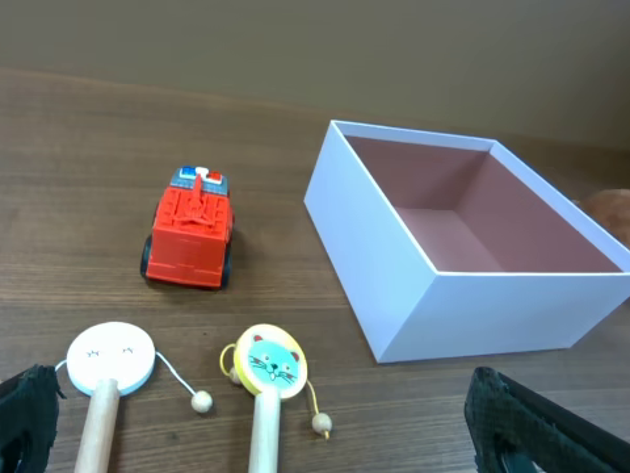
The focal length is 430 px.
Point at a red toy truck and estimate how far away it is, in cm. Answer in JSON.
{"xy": [187, 256], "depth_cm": 28.1}
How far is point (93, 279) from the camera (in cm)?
30.5
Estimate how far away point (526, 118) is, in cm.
73.0
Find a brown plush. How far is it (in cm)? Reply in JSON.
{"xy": [624, 209], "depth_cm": 41.3}
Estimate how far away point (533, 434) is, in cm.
7.2
